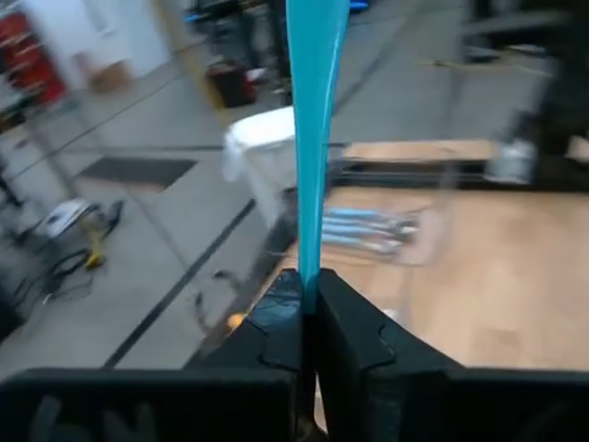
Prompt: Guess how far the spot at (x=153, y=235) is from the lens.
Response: 2604 mm

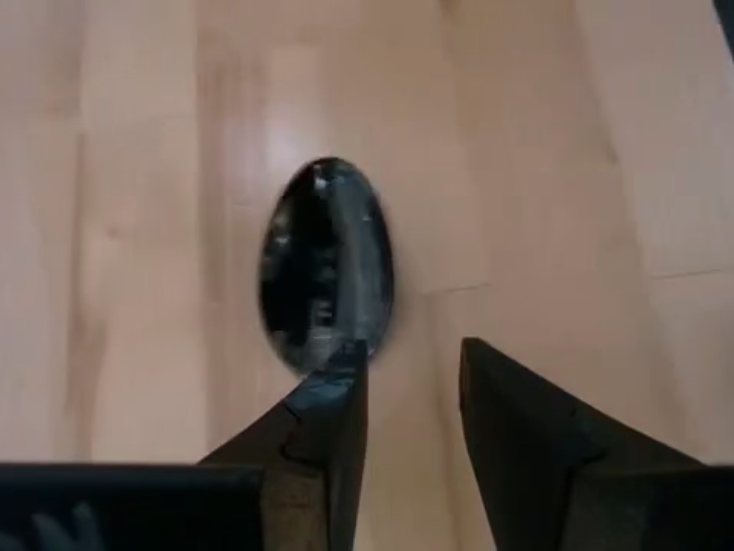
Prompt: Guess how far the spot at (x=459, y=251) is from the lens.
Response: 153 mm

